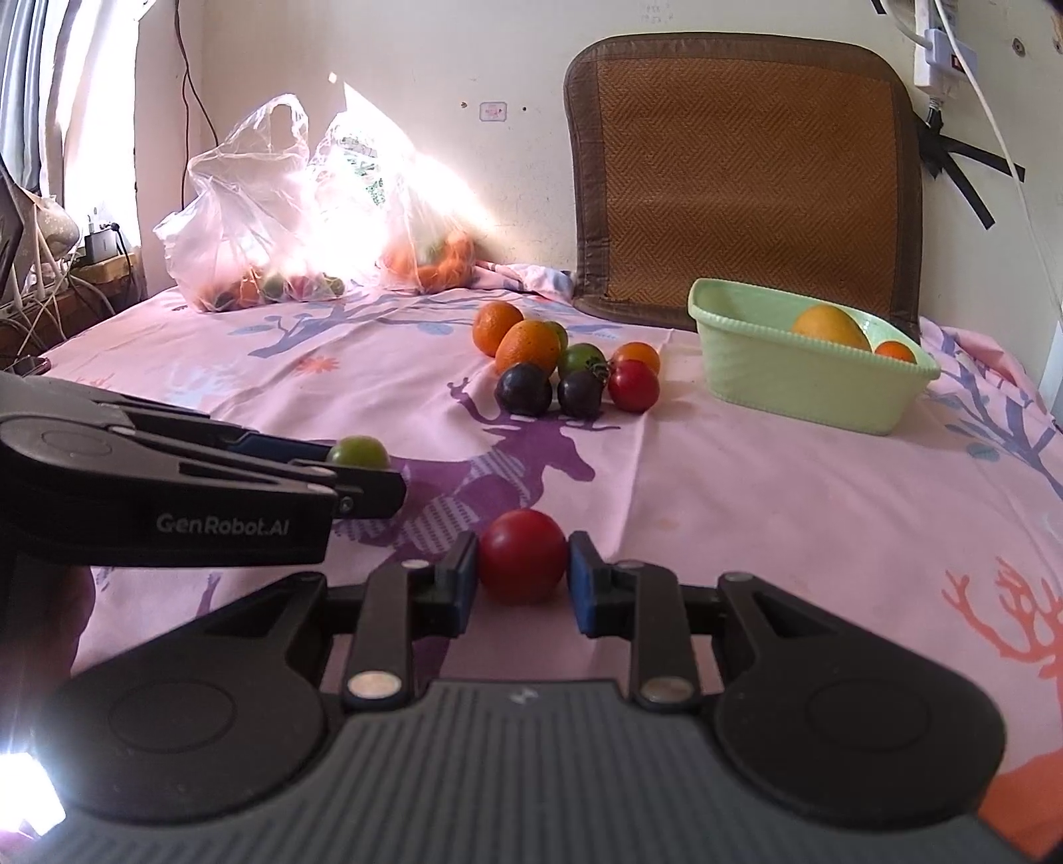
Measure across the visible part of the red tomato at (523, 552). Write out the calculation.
Actual size ≈ 2.8 cm
Edge pixels: (523, 508), (523, 605)
Apparent size = 605 - 508 = 97 px
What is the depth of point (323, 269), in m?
0.501
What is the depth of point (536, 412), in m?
0.258
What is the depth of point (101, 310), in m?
0.581
